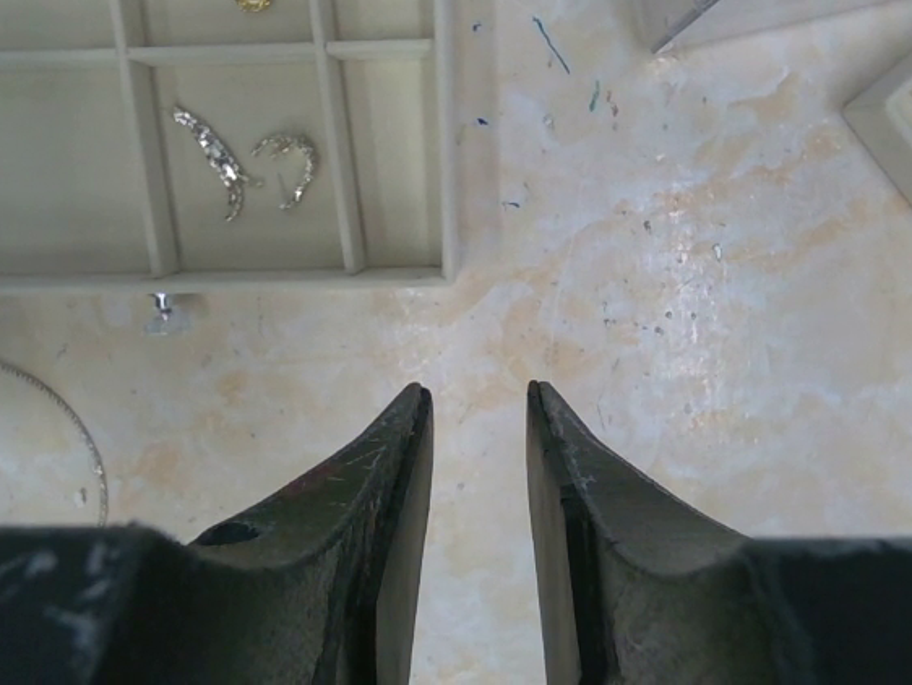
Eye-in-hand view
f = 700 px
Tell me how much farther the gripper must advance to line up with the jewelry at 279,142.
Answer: Roughly 14.2 centimeters.
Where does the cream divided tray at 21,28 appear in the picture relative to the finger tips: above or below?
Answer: The cream divided tray at 21,28 appears above the finger tips in the picture.
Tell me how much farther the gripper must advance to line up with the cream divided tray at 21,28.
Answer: Roughly 17.4 centimeters.
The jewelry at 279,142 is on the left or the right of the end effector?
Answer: Left, as far as I can tell.
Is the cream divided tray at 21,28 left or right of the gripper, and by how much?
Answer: Should be 18.0 centimeters left.
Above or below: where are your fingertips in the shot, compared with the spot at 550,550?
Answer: In the shot, the fingertips are above the spot at 550,550.
